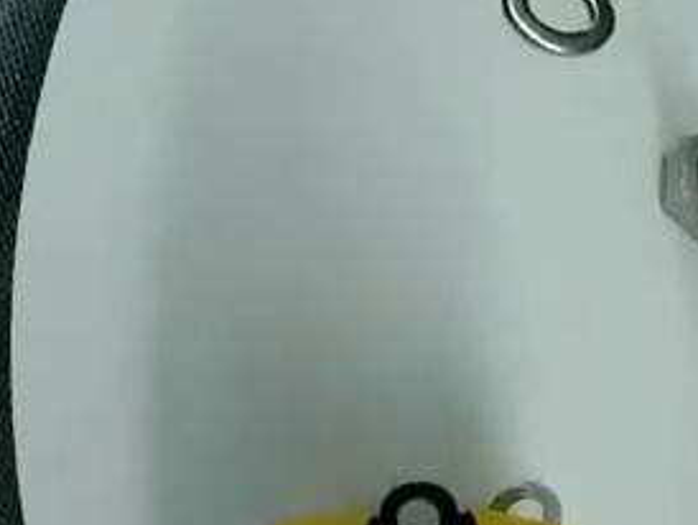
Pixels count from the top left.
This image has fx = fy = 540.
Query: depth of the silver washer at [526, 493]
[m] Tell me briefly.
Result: In camera coordinates, the silver washer at [526, 493] has a depth of 0.123 m.
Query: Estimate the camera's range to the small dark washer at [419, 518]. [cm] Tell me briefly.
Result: Looking through the camera, the small dark washer at [419, 518] is about 12.4 cm away.
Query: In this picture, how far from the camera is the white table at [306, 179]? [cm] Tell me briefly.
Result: Along the camera's viewing axis, the white table at [306, 179] is 14.5 cm out.
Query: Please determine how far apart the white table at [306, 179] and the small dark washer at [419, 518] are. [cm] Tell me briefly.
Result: From the white table at [306, 179] to the small dark washer at [419, 518] it is 9.4 cm.
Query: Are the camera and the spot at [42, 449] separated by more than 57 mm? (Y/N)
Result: Y
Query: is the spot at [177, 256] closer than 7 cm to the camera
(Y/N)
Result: N
